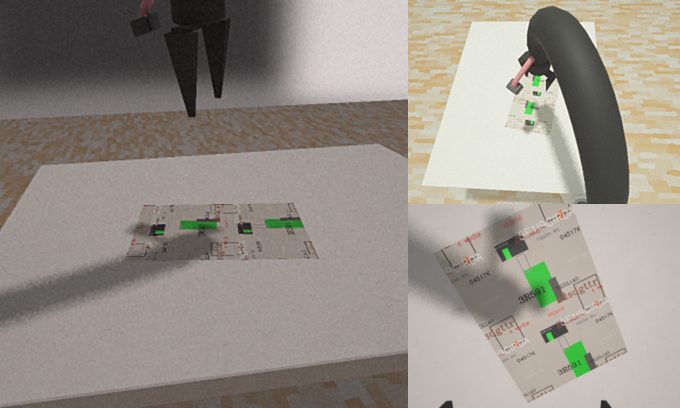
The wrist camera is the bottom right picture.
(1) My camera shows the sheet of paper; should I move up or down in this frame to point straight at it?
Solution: up
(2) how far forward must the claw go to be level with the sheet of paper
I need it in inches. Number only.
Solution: 8.6
